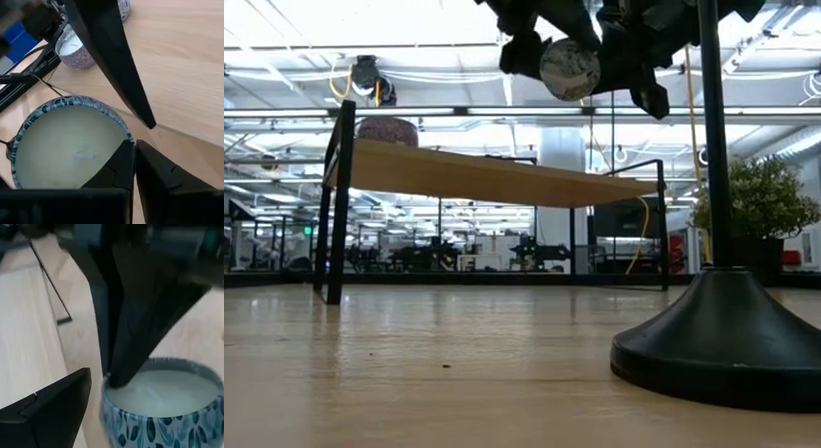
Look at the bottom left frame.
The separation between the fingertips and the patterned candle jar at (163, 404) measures 0.8 in.
